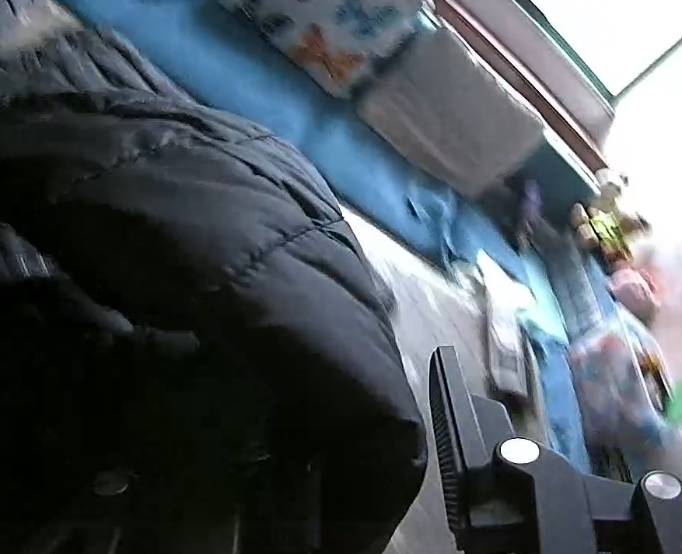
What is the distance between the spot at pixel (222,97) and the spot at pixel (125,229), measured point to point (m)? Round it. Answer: Approximately 1.2 meters.
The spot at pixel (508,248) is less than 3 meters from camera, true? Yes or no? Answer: yes
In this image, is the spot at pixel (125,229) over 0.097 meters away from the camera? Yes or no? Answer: no
